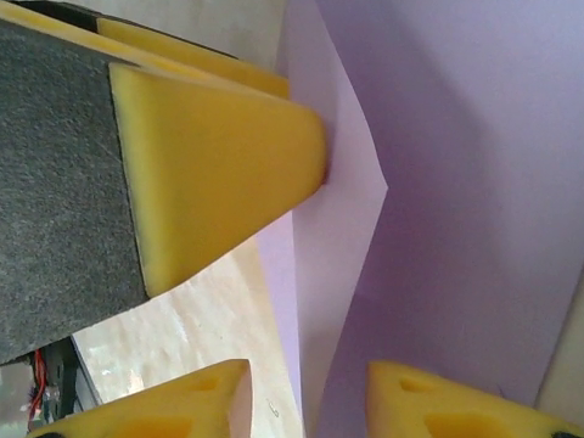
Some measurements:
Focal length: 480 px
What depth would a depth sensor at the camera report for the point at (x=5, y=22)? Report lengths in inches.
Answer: 2.4 inches
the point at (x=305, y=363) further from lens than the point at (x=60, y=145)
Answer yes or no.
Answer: yes
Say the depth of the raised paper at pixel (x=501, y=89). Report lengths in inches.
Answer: 3.4 inches
